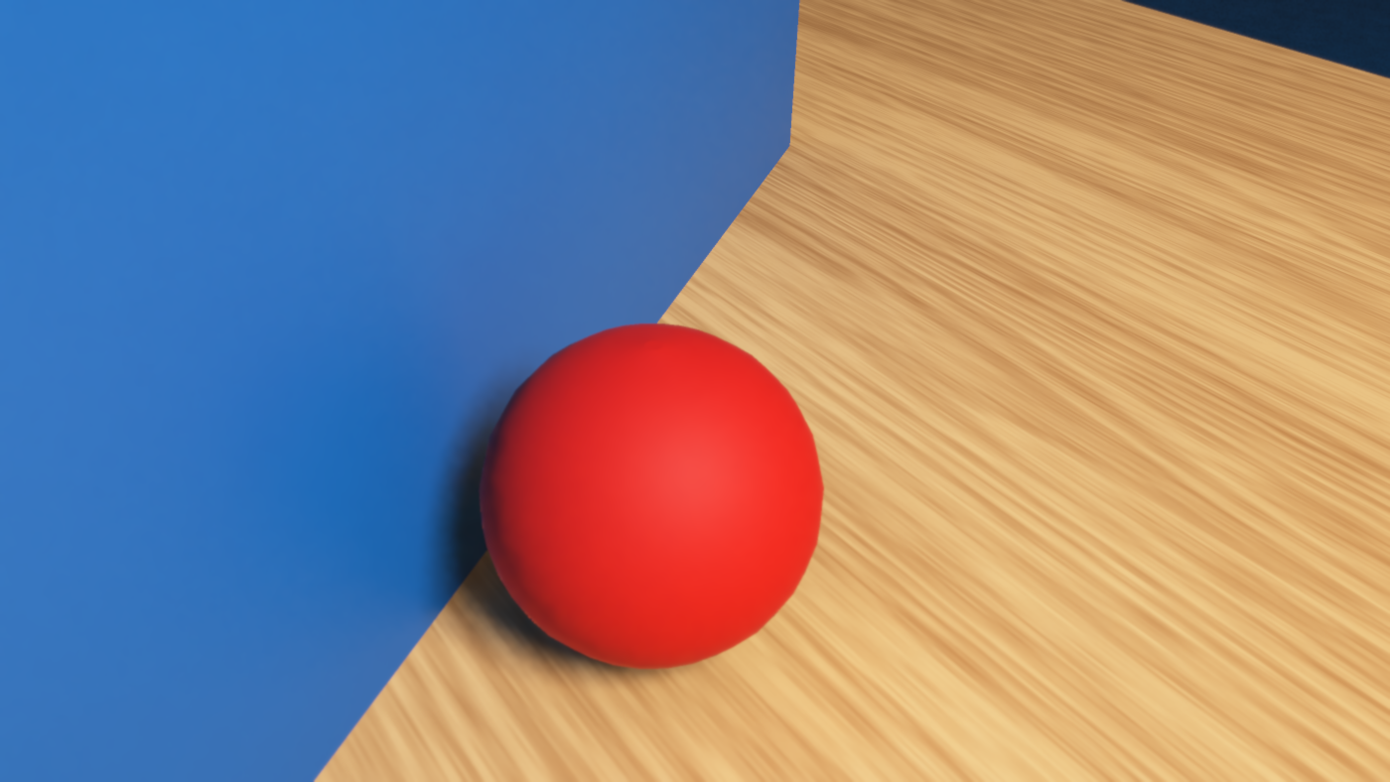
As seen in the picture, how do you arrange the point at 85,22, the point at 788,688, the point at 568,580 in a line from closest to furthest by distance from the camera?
1. the point at 85,22
2. the point at 568,580
3. the point at 788,688

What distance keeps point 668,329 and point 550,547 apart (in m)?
0.035

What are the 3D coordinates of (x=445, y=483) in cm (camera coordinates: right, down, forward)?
(-3.7, 1.4, 19.1)

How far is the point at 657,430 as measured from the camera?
0.531ft

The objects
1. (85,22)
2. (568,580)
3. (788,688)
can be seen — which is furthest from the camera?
(788,688)

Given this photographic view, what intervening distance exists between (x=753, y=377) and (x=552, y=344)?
0.060 metres

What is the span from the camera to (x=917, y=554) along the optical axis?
0.214 m

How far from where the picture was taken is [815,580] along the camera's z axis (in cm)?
20.7

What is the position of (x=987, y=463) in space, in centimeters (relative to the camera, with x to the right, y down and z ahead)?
(5.4, 1.4, 23.7)

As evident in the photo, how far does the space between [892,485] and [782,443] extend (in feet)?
0.216

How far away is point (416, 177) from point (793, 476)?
0.063 meters

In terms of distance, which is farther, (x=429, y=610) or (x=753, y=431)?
(x=429, y=610)

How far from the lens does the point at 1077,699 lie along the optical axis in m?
0.186

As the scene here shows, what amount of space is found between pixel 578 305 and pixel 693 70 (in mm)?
70

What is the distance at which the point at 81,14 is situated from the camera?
10.7cm

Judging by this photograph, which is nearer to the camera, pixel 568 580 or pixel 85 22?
pixel 85 22

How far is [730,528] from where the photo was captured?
16.2cm

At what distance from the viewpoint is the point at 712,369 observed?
0.557 feet

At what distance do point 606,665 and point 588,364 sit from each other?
0.048 m

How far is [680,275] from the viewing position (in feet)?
0.955

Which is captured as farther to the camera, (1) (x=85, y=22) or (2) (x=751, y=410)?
(2) (x=751, y=410)

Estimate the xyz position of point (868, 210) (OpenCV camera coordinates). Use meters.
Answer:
(0.046, -0.047, 0.336)

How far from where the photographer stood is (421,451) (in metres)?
0.182
